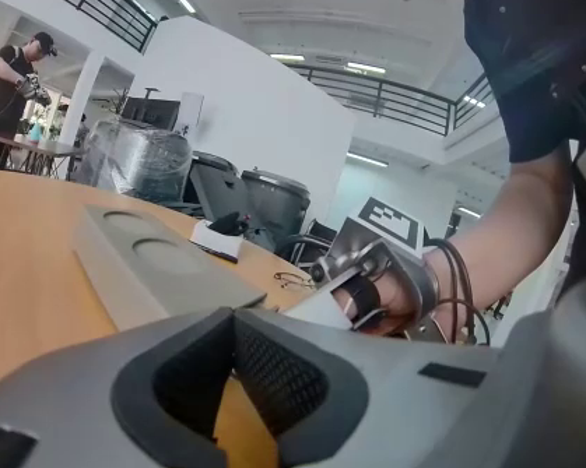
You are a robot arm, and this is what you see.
**please estimate depth for the surface at (118,35)
[A] 449 cm
[B] 216 cm**
B

**Order the surface at (354,99) and the box at pixel (151,267) by distance to the camera: which is closest?
[A] the box at pixel (151,267)
[B] the surface at (354,99)**
A

**I want the one farther from the camera, the surface at (148,148) or the surface at (126,225).
[A] the surface at (148,148)
[B] the surface at (126,225)**
A

**quick q: the surface at (175,189) under 300 cm from the cam?
[A] Yes
[B] No**
A

**Estimate the distance between the camera and the surface at (65,173).
[A] 231 cm
[B] 129 cm**
A

